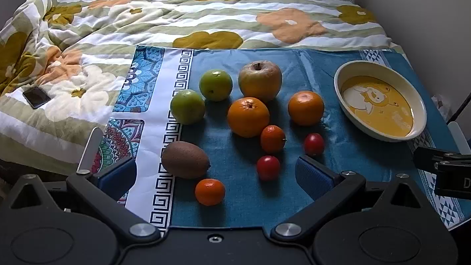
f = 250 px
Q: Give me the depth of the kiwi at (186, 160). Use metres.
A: 0.312 metres
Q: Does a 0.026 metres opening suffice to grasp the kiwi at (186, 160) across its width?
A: no
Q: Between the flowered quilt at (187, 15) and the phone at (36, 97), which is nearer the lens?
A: the phone
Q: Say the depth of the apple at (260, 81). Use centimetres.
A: 38.5 centimetres
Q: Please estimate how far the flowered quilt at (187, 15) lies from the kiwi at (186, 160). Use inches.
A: 35.8 inches
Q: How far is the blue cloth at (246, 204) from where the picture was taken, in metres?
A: 0.298 metres
